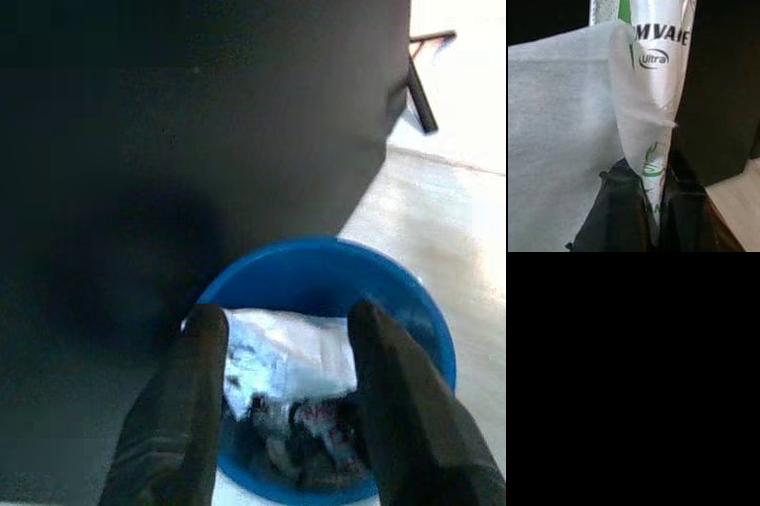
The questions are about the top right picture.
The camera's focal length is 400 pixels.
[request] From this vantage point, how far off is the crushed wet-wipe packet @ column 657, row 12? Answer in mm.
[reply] Looks like 81 millimeters.
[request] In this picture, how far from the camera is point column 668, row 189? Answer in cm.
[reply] That's 8.0 centimeters.
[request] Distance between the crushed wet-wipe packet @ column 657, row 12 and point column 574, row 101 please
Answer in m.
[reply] Approximately 0.028 meters.
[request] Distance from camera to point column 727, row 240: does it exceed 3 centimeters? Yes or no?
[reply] Yes.
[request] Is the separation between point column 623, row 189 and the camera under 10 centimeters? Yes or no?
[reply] Yes.
